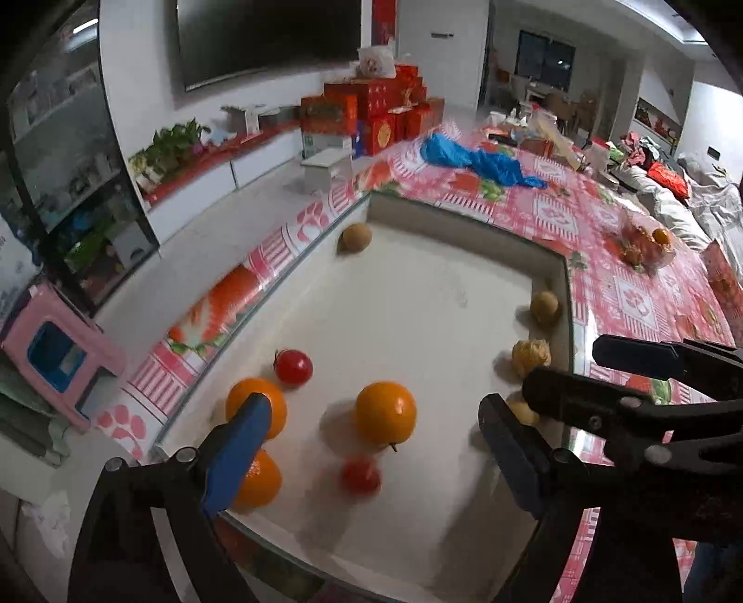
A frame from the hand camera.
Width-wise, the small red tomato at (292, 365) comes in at 1.0 in.
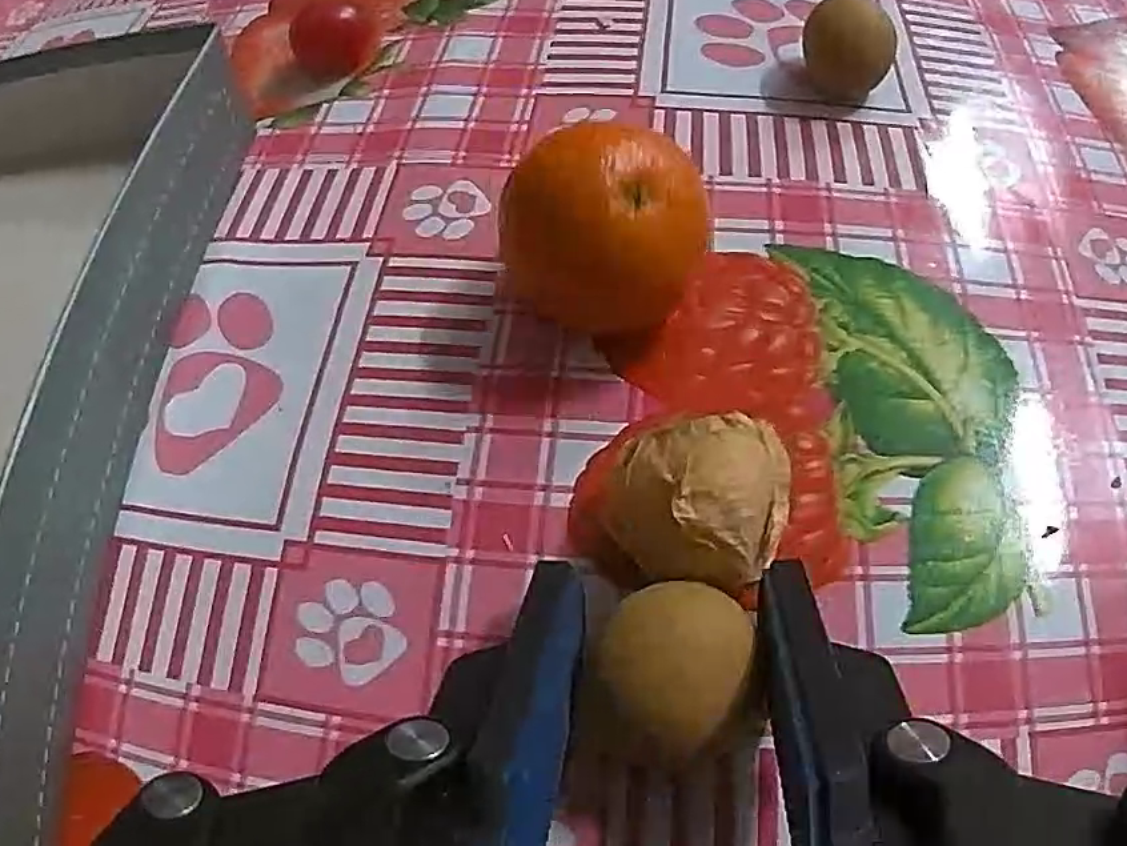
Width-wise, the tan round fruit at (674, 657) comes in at 0.8 in.
